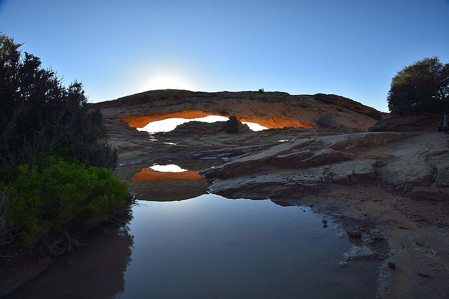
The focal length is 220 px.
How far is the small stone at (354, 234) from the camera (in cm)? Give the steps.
Endpoints: (346, 232), (361, 234)
Actual span ~ 34.0 cm
Span in the image = sqrt((361 - 346)**2 + (234 - 232)**2) = 15 px
Depth = focal length * actual span / span in the image = 220 * 34.0 / 15 = 498.7 cm
